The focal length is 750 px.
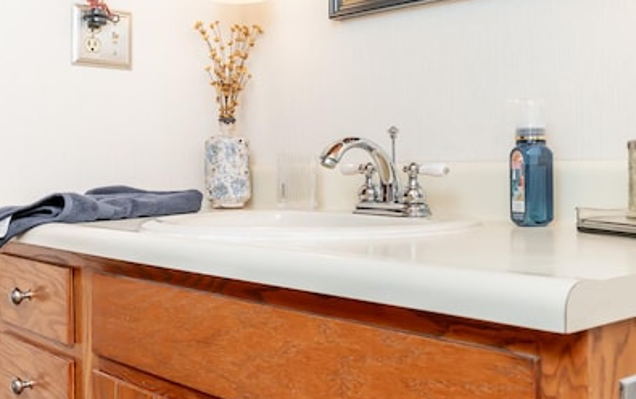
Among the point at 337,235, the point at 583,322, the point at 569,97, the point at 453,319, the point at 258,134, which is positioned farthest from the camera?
the point at 258,134

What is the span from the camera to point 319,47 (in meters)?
1.61

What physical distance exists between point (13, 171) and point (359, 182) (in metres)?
0.69

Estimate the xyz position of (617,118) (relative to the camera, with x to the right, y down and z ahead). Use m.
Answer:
(0.45, -0.12, 1.10)

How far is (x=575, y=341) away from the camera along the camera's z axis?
528 millimetres

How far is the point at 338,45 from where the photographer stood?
1.56m

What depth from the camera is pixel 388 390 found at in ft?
2.18

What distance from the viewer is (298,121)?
167 cm

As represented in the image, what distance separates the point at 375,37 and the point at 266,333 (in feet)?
2.73

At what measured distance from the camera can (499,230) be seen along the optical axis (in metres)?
1.04

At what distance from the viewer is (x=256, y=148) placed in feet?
5.85

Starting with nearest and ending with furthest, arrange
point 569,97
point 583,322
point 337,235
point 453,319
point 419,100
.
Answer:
point 583,322 → point 453,319 → point 337,235 → point 569,97 → point 419,100

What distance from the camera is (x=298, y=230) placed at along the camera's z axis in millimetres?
985

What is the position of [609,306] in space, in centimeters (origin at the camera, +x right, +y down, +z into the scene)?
(21, 8, 53)

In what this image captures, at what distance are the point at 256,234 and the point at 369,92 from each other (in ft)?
2.00

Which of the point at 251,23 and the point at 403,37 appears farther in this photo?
the point at 251,23

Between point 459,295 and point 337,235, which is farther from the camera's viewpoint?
point 337,235

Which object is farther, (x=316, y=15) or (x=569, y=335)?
(x=316, y=15)

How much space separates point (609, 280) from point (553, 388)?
0.09m

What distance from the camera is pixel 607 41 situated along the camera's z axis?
1.11 meters

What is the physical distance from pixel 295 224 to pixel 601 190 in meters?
0.57

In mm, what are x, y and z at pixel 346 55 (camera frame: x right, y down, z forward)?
(60, -298, 1543)

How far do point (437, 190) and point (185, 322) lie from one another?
0.59 metres
